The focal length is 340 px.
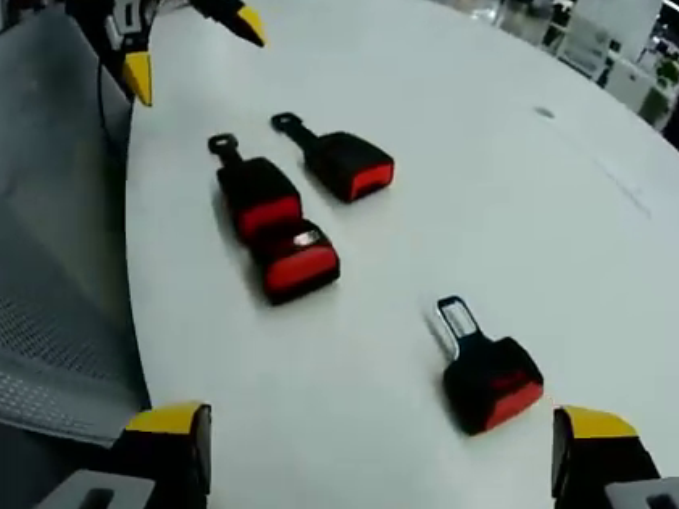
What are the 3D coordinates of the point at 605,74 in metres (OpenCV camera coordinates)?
(2.356, -1.619, 2.057)

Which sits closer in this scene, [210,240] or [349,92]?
[210,240]

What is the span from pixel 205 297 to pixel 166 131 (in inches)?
9.09

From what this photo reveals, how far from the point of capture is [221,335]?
0.200 meters

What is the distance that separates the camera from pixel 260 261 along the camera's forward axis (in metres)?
0.207

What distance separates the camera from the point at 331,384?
18.8cm

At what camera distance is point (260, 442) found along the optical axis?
0.533 ft

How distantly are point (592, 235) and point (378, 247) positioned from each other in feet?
0.786

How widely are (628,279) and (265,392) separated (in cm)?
34.6

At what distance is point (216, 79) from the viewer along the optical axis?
0.427 metres

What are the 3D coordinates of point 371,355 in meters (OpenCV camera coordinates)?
(0.019, 0.061, 0.201)

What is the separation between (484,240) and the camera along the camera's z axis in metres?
0.269

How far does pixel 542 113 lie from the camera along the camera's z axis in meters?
0.479

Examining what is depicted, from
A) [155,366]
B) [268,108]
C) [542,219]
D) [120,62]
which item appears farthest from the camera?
[268,108]

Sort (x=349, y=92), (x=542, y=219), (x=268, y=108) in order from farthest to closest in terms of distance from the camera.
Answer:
(x=349, y=92) → (x=268, y=108) → (x=542, y=219)

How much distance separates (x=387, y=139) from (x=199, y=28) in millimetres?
634

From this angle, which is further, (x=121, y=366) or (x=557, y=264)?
(x=557, y=264)

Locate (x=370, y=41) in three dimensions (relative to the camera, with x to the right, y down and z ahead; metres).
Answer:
(0.055, -0.437, 0.601)

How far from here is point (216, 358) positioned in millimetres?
190

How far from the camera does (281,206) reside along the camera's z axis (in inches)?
9.23

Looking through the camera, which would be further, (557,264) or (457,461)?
(557,264)

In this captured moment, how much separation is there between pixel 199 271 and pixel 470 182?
0.260 meters

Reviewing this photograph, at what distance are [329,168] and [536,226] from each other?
201 mm
